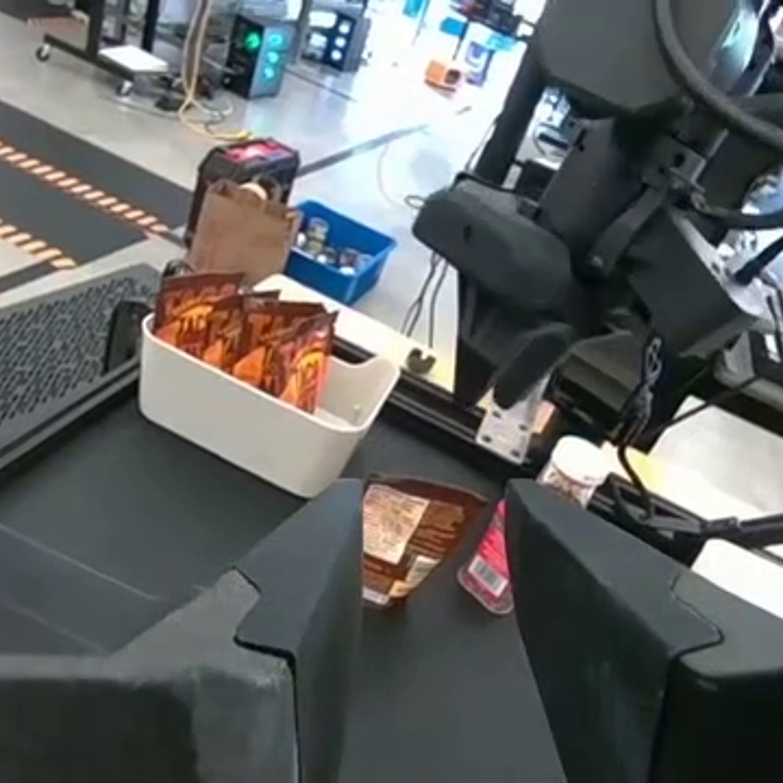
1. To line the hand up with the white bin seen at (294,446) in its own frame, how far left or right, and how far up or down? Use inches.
Go 2.6in to the left and 6.4in down.
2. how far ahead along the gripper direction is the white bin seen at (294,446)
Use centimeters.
That'd be 39.8cm.
